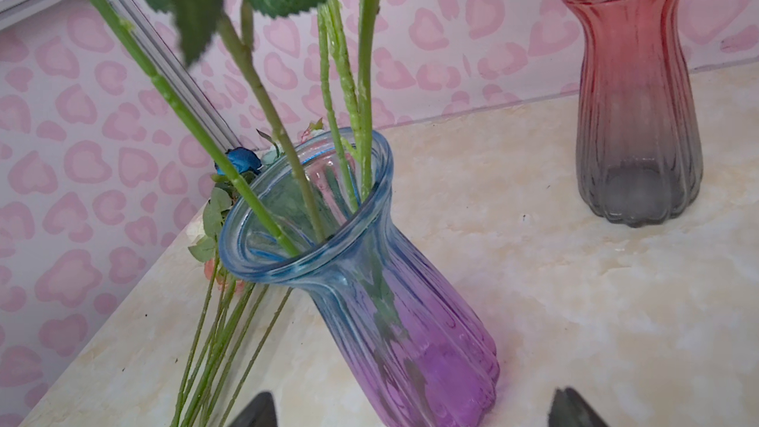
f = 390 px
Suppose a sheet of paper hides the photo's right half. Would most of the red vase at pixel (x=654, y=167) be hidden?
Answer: yes
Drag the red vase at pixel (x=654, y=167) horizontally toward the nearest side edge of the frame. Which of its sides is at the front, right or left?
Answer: right
